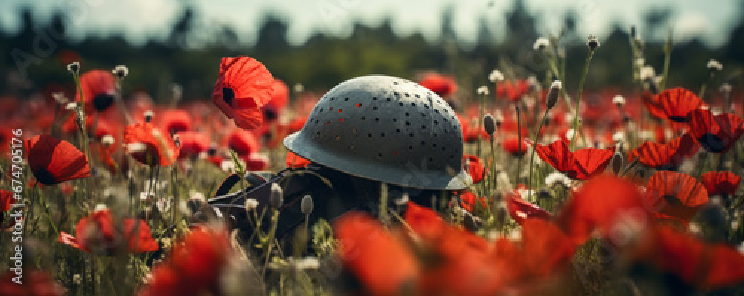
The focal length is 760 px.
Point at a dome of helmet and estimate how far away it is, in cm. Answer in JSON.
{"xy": [386, 134], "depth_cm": 112.0}
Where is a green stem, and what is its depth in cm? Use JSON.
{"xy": [579, 97], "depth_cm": 113.0}
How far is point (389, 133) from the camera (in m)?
1.121
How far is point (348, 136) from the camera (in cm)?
112.8
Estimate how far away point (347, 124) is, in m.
1.134
